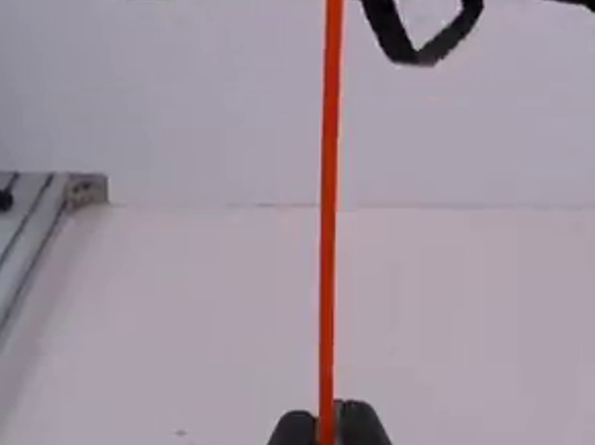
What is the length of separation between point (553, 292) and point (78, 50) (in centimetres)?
54.9

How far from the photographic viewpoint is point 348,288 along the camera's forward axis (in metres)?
0.802

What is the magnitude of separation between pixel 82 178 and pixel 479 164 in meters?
0.451

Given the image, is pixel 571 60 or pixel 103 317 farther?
pixel 571 60

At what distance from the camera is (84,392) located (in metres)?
0.672

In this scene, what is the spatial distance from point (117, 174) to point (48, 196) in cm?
8.2

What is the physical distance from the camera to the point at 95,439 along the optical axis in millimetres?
630

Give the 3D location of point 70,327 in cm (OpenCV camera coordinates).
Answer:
(-20.5, 9.4, 74.3)

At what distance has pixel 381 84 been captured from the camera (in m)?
0.862

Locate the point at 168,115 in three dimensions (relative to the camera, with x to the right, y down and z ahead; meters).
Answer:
(-0.141, -0.118, 0.879)

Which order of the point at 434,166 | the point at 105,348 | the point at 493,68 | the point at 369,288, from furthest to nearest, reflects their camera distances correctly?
the point at 434,166 > the point at 493,68 > the point at 369,288 > the point at 105,348

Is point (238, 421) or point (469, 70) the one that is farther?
point (469, 70)

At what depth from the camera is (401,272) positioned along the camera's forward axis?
828mm

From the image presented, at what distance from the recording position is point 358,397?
67.2cm

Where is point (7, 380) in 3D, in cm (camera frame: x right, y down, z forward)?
(-24.0, 13.0, 68.3)

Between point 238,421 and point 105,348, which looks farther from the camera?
point 105,348

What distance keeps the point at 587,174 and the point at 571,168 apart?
0.86 inches

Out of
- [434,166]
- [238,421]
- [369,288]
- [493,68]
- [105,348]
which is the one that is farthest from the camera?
[434,166]

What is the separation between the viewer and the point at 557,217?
0.928 metres

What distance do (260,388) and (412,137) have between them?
0.356 metres

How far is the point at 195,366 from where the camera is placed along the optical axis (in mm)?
703

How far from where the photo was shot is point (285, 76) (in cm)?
85.7

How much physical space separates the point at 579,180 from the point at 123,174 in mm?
527
